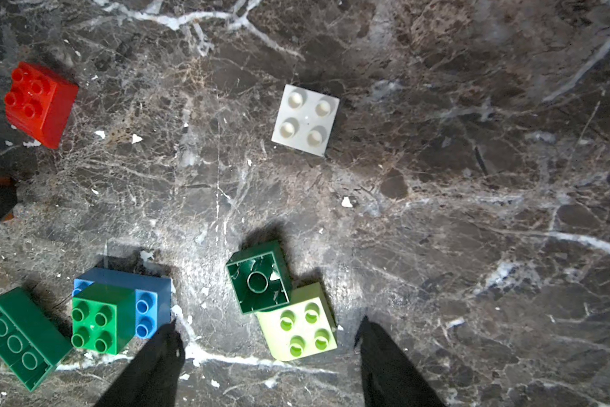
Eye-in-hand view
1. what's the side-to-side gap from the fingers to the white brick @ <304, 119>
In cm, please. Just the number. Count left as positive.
-2.1
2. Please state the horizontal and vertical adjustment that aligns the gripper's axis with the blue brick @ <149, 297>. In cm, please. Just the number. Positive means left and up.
7.9, -7.8
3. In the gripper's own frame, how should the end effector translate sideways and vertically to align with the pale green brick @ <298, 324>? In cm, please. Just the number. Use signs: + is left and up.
-1.9, -7.7
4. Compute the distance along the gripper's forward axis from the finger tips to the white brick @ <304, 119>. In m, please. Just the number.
0.101
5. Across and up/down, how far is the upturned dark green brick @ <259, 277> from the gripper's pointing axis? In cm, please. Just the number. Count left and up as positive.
0.5, -5.7
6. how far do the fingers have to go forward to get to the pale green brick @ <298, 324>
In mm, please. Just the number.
62
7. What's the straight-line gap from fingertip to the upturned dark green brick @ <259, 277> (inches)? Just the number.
3.8
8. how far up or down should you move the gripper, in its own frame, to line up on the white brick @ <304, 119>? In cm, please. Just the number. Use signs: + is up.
3.2
